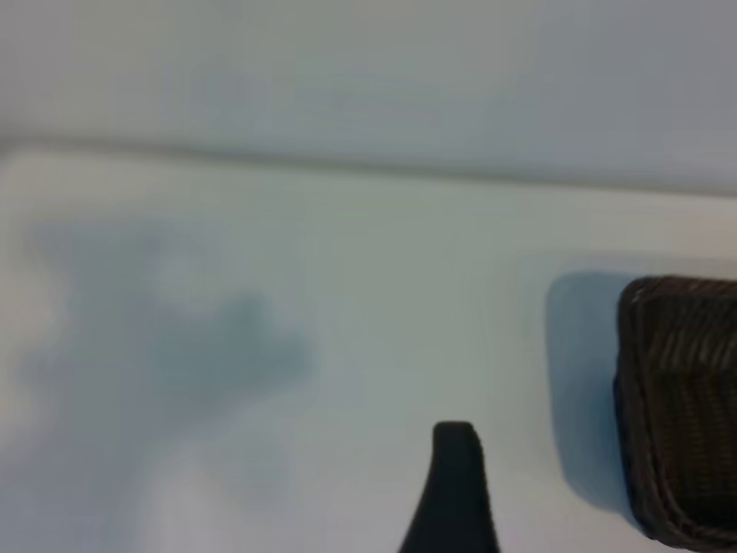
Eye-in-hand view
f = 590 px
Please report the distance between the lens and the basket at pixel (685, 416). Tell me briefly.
The camera sees the basket at pixel (685, 416) at a depth of 45.7 centimeters.

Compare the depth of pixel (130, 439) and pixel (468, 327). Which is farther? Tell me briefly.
Measured from the camera, the farther of pixel (130, 439) and pixel (468, 327) is pixel (468, 327).

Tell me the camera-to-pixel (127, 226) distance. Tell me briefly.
The camera sees pixel (127, 226) at a depth of 46.1 centimeters.

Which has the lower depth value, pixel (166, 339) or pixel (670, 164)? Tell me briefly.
Of pixel (670, 164) and pixel (166, 339), the one nearer the lens is pixel (166, 339).

